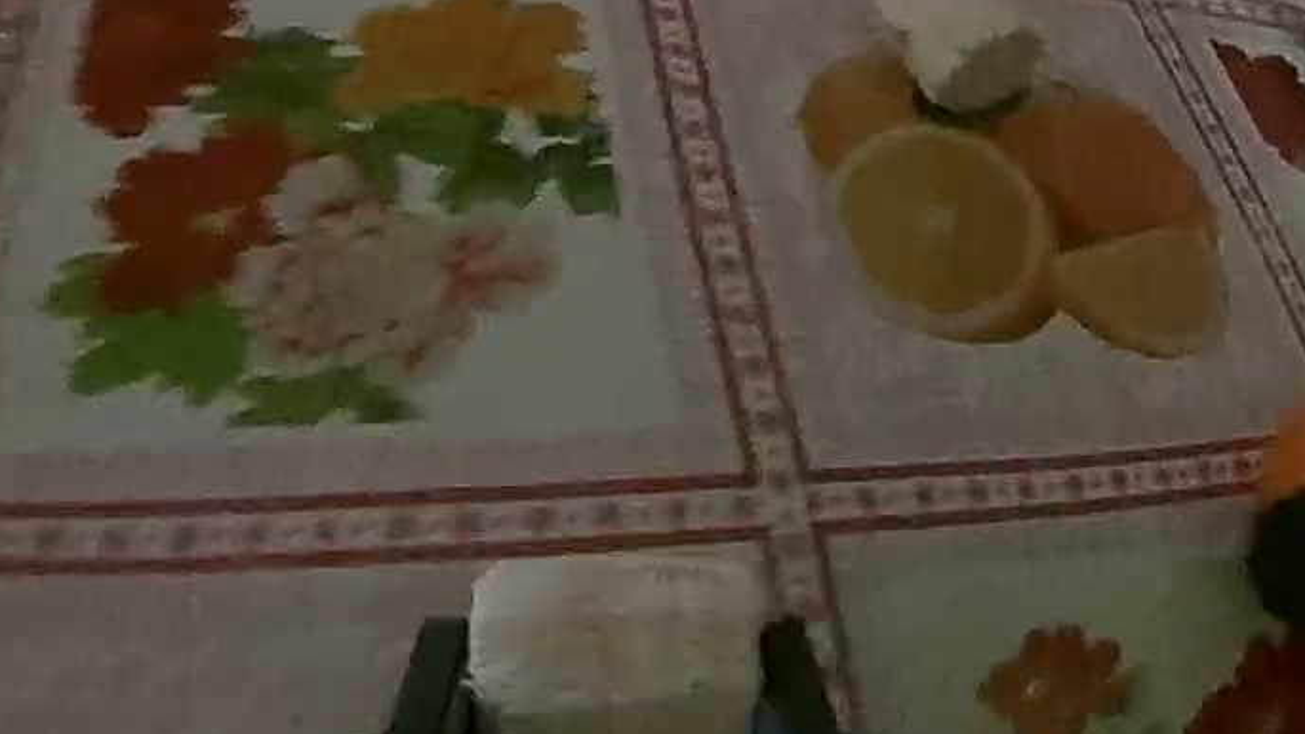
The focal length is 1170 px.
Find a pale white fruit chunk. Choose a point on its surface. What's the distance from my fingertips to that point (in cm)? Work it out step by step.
Where the fingertips would meet: pixel (602, 654), depth ≈ 13.1 cm
Pale white fruit chunk: pixel (618, 673), depth ≈ 10.8 cm
Ahead = object depth - fingertip depth = 10.8 - 13.1 = -2.3 cm
Right of the fingertips ≈ 0.2 cm
Down from the fingertips ≈ -0.4 cm
Straight-line distance = √(ahead² + right² + down²) = √((-2.3)² + 0.2² + (-0.4)²) = 2.3 cm
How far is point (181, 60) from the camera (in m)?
0.184
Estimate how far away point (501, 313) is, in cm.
16.9
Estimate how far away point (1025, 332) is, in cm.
18.5
